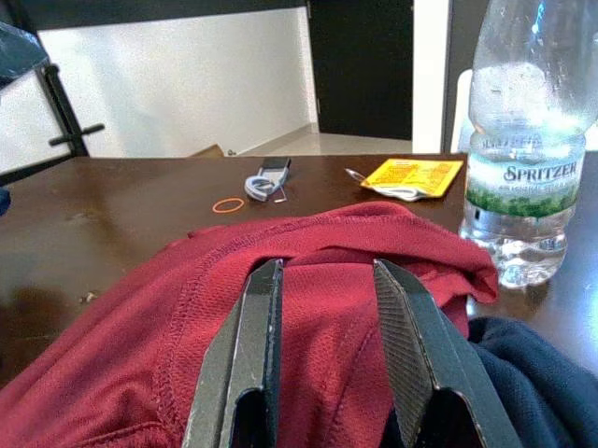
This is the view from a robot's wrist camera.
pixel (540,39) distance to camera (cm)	23.2
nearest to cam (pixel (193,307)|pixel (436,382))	pixel (436,382)
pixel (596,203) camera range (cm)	42.4
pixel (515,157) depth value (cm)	26.7
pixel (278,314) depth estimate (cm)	8.6
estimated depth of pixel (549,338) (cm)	27.0
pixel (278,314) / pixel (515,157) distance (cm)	24.9
